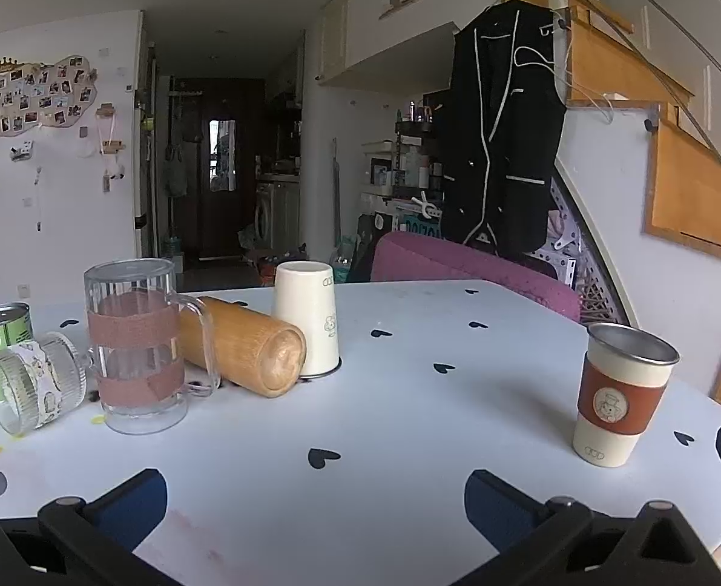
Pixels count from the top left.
How far does the camera sit from the spot at (355, 8)?
(a) 1.803 metres
(b) 0.628 metres
(c) 0.892 metres
(d) 1.269 metres
Answer: a
Depth of the spot at (200, 503) from the viewer?
(a) 0.139 metres
(b) 0.243 metres
Answer: b
What is the distance between the spot at (287, 85) and the spot at (355, 8), measured point to point?
(a) 1.036 metres
(b) 1.805 metres
Answer: b
